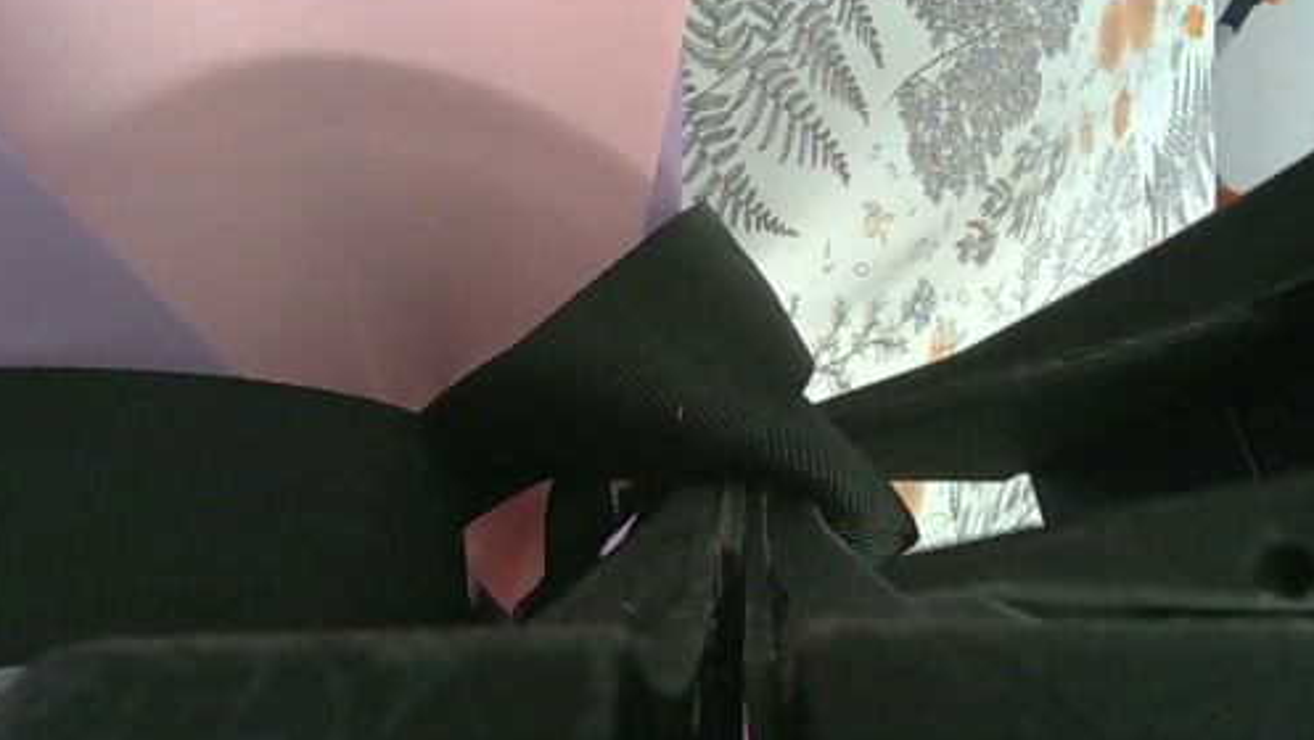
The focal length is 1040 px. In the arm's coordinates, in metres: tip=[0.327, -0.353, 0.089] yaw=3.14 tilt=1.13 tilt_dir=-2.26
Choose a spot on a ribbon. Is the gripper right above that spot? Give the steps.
Ribbon: pixel (664, 376)
Going straight down, the gripper lands at: (744, 454)
Offset right in the picture: about -0.034 m
Offset up in the picture: about 0.017 m
Picture right, in the arm's axes = (cos(yaw), sin(yaw)) = (cos(3.14), sin(3.14)) = (-1.000, 0.002)
Picture up, in the arm's axes = (-sin(yaw), cos(yaw)) = (-0.002, -1.000)
Move = offset right * picture right + offset up * picture up = -0.034 * (-1.000, 0.002) + 0.017 * (-0.002, -1.000) = (0.034, -0.017) m
Target = tip + move = (0.327, -0.353) + (0.034, -0.017) = (0.361, -0.370) m
Length of the move = sqrt(0.034^2 + (-0.017)^2) = 0.038 m
Lined up (within 0.02 m)? 0.038 >= 0.02, so no
